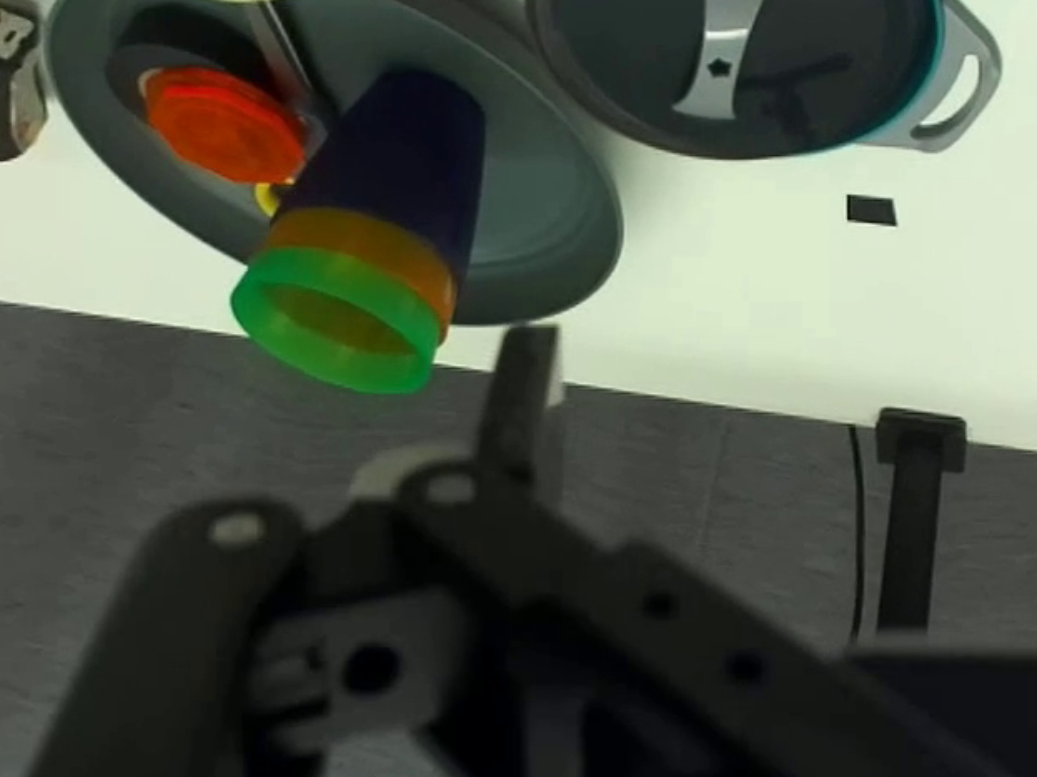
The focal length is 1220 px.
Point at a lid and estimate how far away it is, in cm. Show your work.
Location: (734, 14)
Opposite edges: (531, 9), (934, 9)
Size in the image = 934 - 531 = 403 px
Actual size ~ 11.1 cm
Depth = focal length * actual size / size in the image = 1220 * 11.1 / 403 = 33.6 cm
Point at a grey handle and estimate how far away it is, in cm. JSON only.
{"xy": [964, 44], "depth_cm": 34.1}
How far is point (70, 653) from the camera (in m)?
1.047
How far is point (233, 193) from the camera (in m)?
0.571
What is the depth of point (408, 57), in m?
0.486
